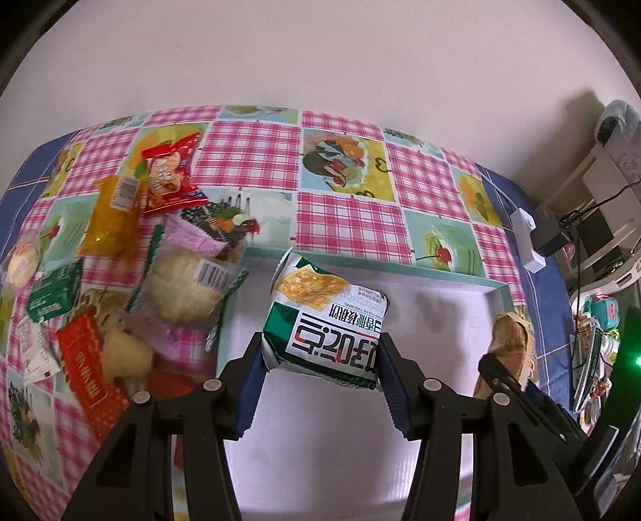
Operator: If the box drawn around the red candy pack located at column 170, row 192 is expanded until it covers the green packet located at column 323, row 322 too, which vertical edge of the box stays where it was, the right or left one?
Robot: left
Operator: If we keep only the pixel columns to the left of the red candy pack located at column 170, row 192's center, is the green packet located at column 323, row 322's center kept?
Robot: no
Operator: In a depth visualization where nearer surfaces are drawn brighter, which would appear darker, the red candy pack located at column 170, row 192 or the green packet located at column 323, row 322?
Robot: the red candy pack
